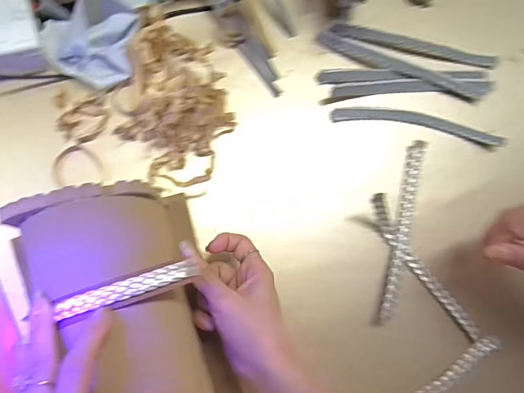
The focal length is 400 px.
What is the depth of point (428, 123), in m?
0.414
